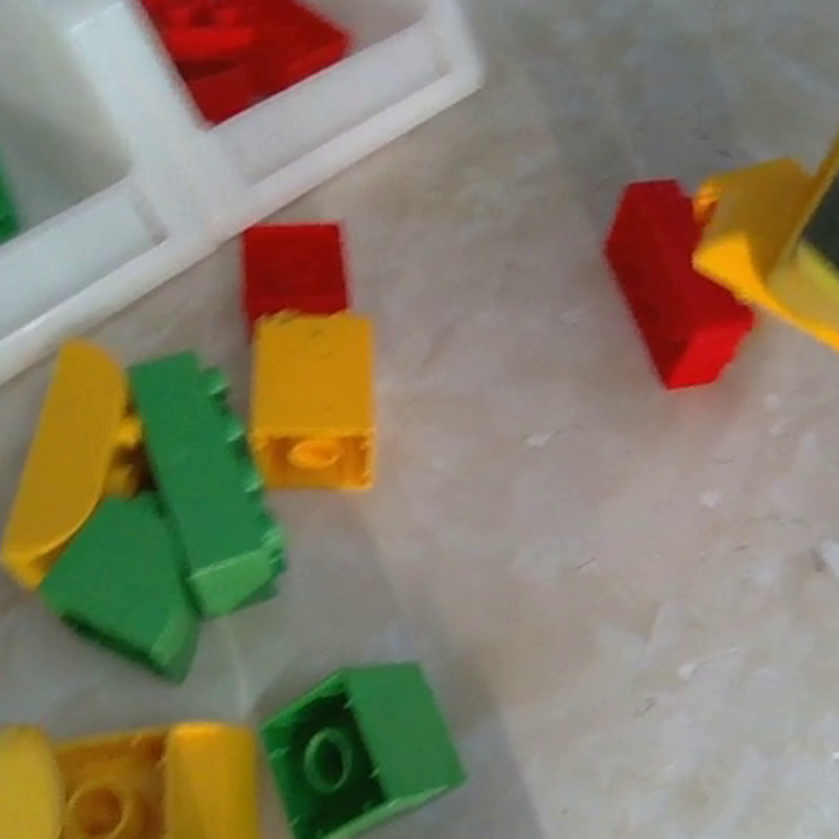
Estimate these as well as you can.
How far does the arm still need to advance before the fingertips are even with the red lego at (695, 325)? Round it. Answer: 17 cm
What lateral offset separates the yellow lego at (314, 437) from the gripper's fingertips? Round it. Answer: Left 4 cm
For the next grasp on the green brick at (361, 751), shift left or shift right? Answer: Left
Check: the red lego at (695, 325) lies to the left of the end effector? Yes or no? Answer: No
